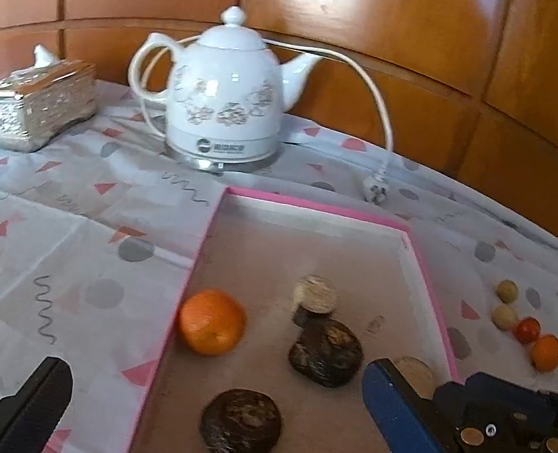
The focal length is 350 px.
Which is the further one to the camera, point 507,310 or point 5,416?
point 507,310

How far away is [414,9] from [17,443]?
1.884 ft

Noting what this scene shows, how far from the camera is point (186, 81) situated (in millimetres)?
365

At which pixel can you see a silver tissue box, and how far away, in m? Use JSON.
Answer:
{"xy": [38, 105], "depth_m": 0.369}

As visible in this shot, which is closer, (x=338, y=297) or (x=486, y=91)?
(x=338, y=297)

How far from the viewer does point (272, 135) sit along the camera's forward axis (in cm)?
42.8

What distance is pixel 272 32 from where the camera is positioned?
1.579ft

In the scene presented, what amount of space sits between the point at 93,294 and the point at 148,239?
0.245 ft

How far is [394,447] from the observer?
0.081 meters

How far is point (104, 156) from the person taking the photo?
39.3cm

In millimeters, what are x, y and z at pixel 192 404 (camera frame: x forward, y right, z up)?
(175, -47, -101)

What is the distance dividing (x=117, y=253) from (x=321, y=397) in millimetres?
194

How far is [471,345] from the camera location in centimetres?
26.8

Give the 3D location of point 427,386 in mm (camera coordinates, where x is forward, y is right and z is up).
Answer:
(189, 97, -96)

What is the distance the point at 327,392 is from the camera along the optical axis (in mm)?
202

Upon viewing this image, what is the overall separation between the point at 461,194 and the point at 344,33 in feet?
0.983

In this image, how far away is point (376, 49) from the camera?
0.455m

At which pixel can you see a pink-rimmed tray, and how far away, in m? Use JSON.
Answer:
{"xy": [370, 268], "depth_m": 0.313}

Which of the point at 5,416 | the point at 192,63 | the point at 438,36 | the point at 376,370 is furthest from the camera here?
the point at 438,36

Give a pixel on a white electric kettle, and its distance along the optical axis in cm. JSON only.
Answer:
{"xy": [225, 100], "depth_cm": 36.5}
